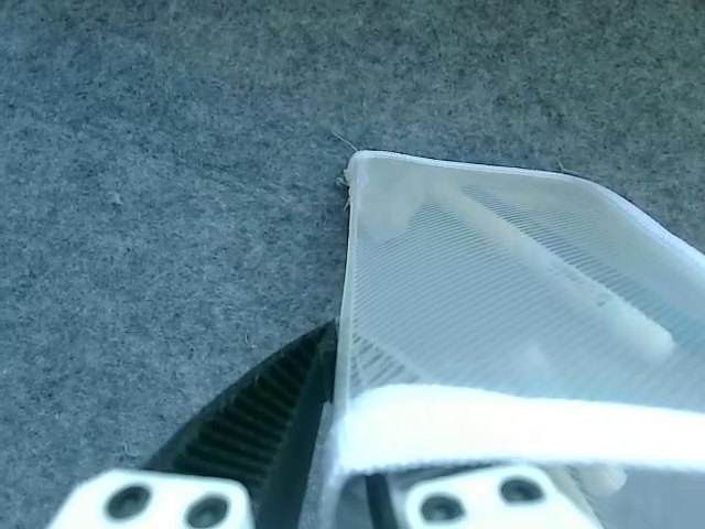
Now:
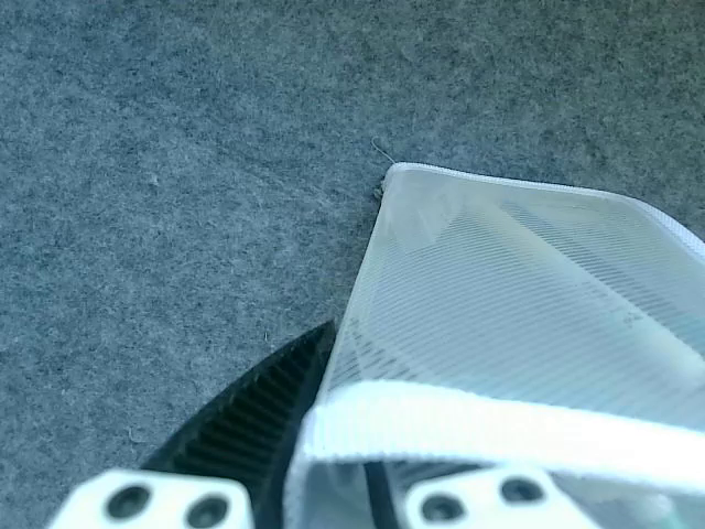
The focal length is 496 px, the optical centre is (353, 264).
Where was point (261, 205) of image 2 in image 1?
[225, 209]
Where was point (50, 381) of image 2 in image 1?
[43, 408]
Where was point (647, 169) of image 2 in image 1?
[605, 121]
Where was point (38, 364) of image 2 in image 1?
[29, 392]
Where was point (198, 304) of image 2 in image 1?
[176, 314]
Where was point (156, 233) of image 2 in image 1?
[126, 250]
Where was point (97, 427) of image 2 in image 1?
[94, 446]
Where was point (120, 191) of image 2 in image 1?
[86, 214]
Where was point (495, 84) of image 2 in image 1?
[441, 57]
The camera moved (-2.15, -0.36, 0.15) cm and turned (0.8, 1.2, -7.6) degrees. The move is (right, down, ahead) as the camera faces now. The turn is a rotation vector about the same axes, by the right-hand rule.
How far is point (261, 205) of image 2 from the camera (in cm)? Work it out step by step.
In image 1: (225, 209)
Lens distortion: small
With the camera's turn undone = (225, 209) rotated by (-0.8, -1.2, 7.6) degrees = (222, 199)
Disparity in x = 222 - 261 = -39 px
Pixels from centre = 222 - 353 = -131 px
Depth = (focal length · move right - pixels from centre · move ahead) / disparity = (496 · (-2.15) - (-131) · 0.15) / (-39) = (-1066.4 - (-19.65)) / (-39) = -1046.75 / (-39) = 26.8 cm
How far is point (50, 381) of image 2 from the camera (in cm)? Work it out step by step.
In image 1: (43, 408)
Lens distortion: small
With the camera's turn undone = (43, 408) rotated by (-0.8, -1.2, 7.6) degrees = (10, 374)
Disparity in x = 10 - 50 = -40 px
Pixels from centre = 10 - 353 = -343 px
Depth = (focal length · move right - pixels from centre · move ahead) / disparity = (496 · (-2.15) - (-343) · 0.15) / (-40) = (-1066.4 - (-51.45)) / (-40) = -1014.95 / (-40) = 25.4 cm
